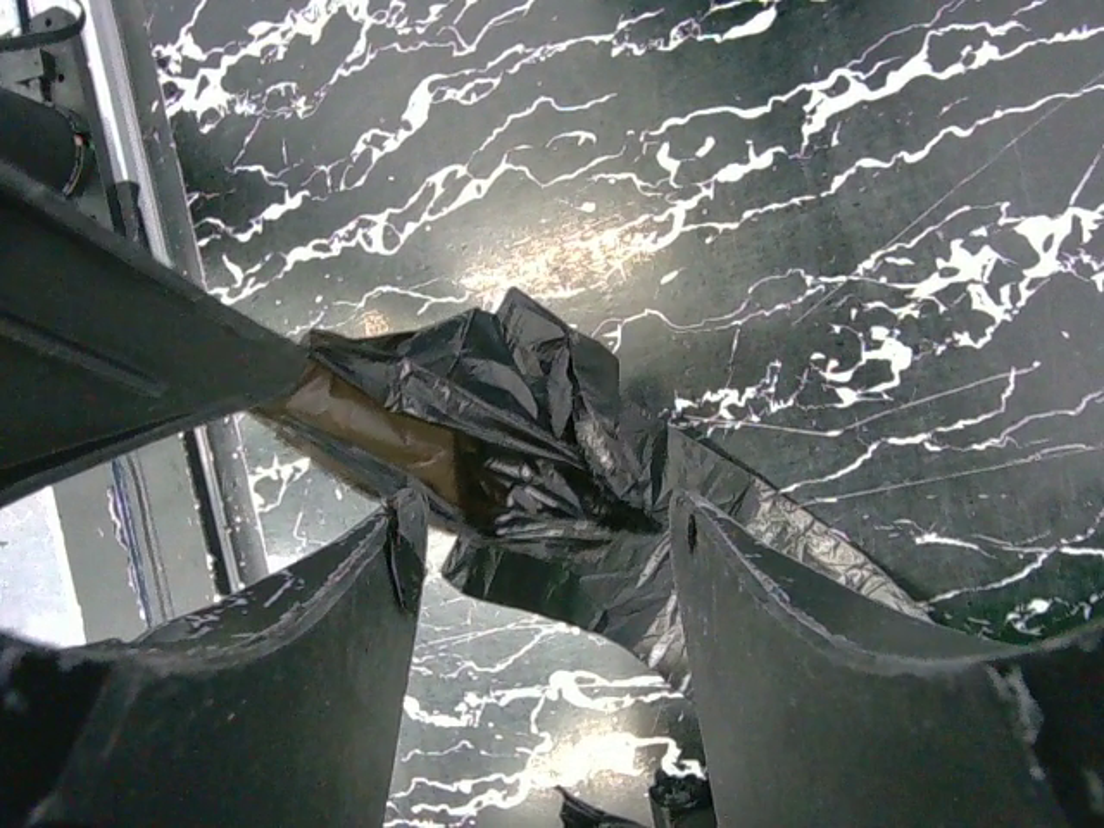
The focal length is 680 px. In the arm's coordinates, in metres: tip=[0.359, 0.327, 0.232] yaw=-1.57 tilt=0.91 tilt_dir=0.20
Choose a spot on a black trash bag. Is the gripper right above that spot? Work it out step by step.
Black trash bag: pixel (492, 413)
Spot straight below the gripper: (600, 488)
Offset right in the picture ≈ -0.029 m
Offset up in the picture ≈ 0.023 m
Picture right, in the arm's axes = (cos(yaw), sin(yaw)) = (cos(-1.57), sin(-1.57)) = (0.001, -1.000)
Picture up, in the arm's axes = (-sin(yaw), cos(yaw)) = (1.000, 0.001)
Move = offset right × picture right + offset up × picture up = -0.029 × (0.001, -1.000) + 0.023 × (1.000, 0.001) = (0.023, 0.029) m
Goal = tip + move = (0.359, 0.327) + (0.023, 0.029) = (0.382, 0.356) m
Distance to move = √(0.023² + 0.029²) = 0.037 m
Lined up (within 0.02 m)? 0.037 ≥ 0.02, so no
